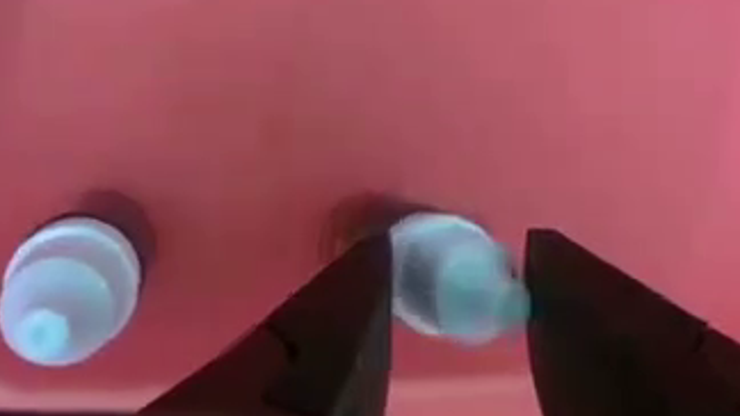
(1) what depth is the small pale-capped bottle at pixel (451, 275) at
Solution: About 9.6 centimeters
